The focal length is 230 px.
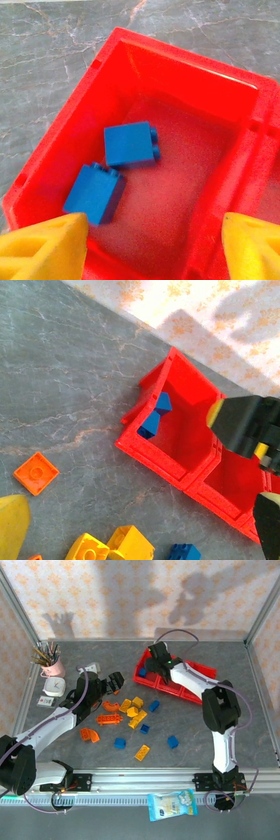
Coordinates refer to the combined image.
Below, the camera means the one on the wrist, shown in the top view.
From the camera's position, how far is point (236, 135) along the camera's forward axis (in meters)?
0.153

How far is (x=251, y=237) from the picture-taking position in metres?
0.068

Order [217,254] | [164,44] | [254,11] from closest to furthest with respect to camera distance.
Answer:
[217,254] < [164,44] < [254,11]

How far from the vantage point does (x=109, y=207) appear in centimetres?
18.1

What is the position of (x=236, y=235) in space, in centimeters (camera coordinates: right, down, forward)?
(3.4, 3.3, 7.7)

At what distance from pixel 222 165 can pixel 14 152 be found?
0.203m

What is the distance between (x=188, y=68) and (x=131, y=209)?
0.126 m

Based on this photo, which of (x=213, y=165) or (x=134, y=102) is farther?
(x=134, y=102)

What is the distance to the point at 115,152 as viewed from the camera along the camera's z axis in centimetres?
18.4

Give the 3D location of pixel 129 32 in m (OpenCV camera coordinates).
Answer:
(-0.008, -0.077, 0.164)

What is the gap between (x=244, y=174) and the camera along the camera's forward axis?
4.81 inches

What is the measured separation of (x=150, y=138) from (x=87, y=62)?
0.135 meters

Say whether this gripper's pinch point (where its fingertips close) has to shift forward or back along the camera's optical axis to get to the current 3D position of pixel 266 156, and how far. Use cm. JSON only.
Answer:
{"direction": "forward", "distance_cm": 2.8}

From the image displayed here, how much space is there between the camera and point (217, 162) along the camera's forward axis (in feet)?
0.645

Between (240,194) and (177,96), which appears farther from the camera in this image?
(177,96)

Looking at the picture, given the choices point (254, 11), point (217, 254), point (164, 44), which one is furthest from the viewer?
point (254, 11)

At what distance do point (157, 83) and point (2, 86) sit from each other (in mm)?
189

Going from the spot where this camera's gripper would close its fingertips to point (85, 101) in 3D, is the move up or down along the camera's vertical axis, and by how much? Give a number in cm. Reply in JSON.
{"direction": "up", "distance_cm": 6.1}

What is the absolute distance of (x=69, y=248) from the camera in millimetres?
77

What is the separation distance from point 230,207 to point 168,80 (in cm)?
10.7

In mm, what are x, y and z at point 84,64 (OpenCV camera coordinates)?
(-63, -85, 260)

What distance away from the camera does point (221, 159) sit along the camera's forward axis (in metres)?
0.177

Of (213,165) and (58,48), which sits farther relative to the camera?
(58,48)

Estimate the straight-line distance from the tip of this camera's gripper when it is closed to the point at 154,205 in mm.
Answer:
107

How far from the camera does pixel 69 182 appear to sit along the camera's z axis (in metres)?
0.181

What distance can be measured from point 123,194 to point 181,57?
0.125 meters

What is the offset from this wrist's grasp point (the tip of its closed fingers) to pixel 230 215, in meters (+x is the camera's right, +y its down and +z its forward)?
(0.028, -0.006, -0.009)
